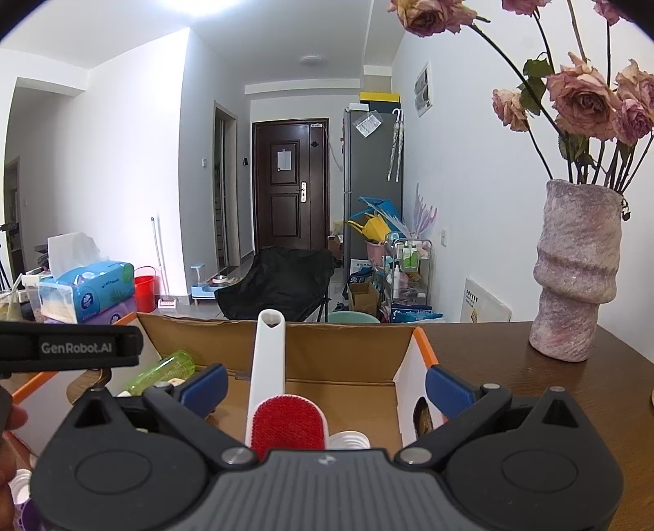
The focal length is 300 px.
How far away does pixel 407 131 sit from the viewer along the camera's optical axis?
7.767 feet

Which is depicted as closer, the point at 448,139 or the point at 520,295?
the point at 520,295

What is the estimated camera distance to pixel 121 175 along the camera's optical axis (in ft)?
7.326

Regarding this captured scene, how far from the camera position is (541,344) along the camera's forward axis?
35.0 centimetres

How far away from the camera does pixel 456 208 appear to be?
143.8 cm

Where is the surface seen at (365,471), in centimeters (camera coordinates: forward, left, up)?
(5.1, -0.7, -3.4)

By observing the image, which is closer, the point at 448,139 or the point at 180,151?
the point at 448,139

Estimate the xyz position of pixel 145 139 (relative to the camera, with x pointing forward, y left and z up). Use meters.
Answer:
(2.135, 1.665, 1.417)

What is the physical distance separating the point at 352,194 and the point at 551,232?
2.575 m

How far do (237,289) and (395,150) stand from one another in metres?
2.005

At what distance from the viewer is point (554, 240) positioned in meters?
0.313

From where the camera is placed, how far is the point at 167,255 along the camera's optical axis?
248.2 centimetres

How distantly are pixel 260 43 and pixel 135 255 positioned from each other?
260.4 cm

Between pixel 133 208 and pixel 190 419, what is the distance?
3002mm

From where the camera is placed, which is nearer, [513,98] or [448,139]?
[513,98]

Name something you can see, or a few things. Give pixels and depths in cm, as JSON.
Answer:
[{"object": "vase", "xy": [576, 278], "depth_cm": 28.5}, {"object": "brush", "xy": [281, 412], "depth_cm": 19.3}, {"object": "tabletop", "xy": [511, 359], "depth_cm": 34.7}, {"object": "white lid", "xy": [349, 440], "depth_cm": 19.6}]

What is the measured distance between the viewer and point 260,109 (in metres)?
3.892

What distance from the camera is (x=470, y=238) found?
1.292m
